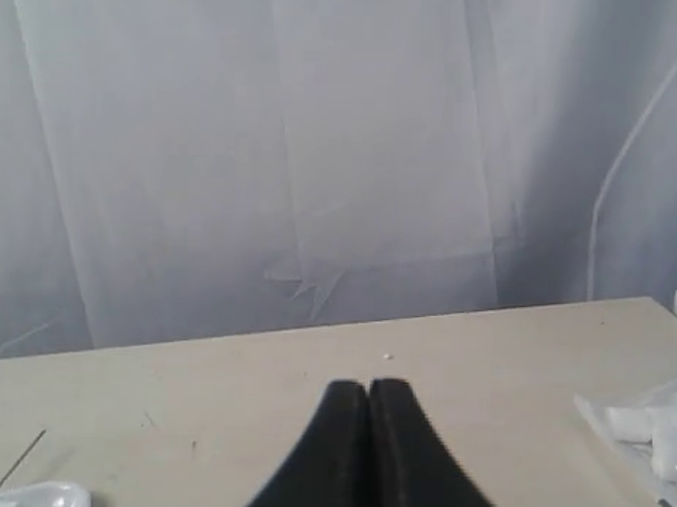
proximity winner the surface at [429, 396] vs the surface at [622, 264] - The surface at [429, 396]
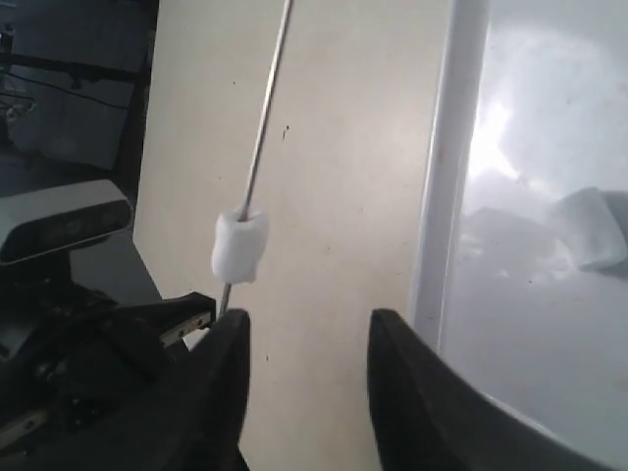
proximity winner the surface at [469, 455] vs the surface at [496, 348] - The surface at [469, 455]
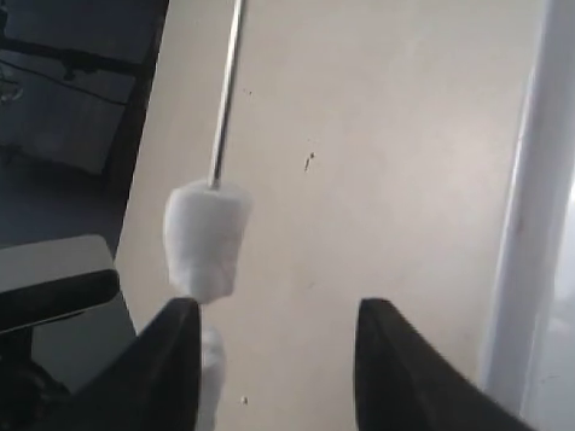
proximity winner the surface at [40, 197] vs the surface at [228, 339] - The surface at [228, 339]
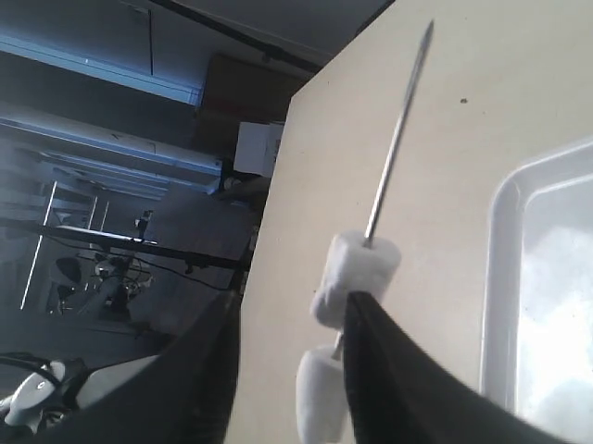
proximity winner the surface at [574, 329] vs the surface at [249, 101] - The surface at [574, 329]
